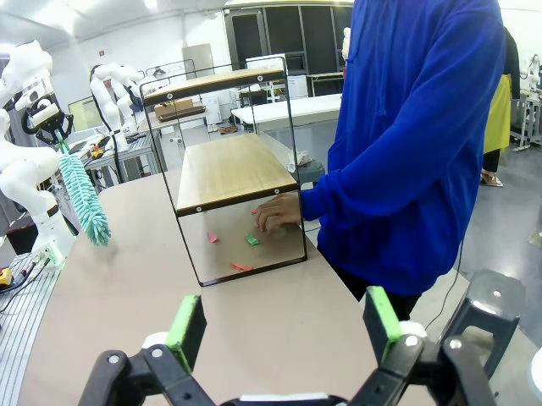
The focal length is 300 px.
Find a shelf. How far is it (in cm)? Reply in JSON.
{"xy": [224, 169], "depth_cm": 59.7}
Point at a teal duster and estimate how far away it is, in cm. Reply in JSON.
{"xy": [83, 199], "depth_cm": 64.7}
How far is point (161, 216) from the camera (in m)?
0.82
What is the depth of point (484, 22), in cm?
29.4
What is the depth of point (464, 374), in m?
0.07
